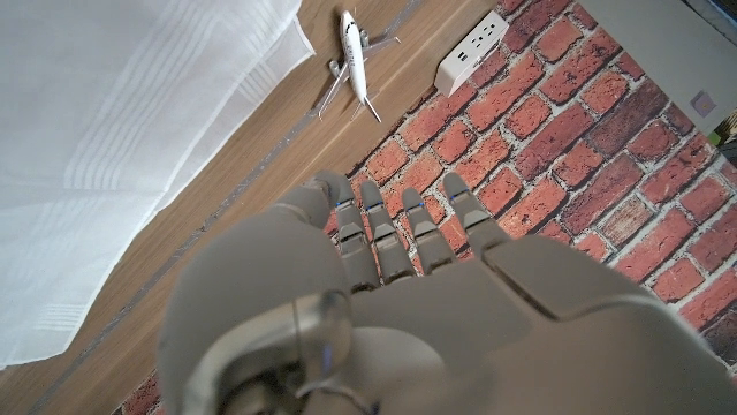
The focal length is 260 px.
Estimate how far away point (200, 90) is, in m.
0.185
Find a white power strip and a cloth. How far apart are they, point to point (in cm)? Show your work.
White power strip: pixel (466, 57), depth: about 49.1 cm
Cloth: pixel (139, 76), depth: about 15.3 cm
Difference in the image plane: about 38.9 cm
Depth difference = 49.1 - 15.3 = 33.8 cm
Straight-line distance = sqrt(difference in the image plane^2 + depth difference^2) = sqrt(38.9^2 + 33.8^2) = 51.5 cm
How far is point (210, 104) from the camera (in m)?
0.199
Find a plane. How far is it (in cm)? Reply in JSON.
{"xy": [359, 50], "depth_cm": 25.3}
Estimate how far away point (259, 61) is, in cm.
20.1
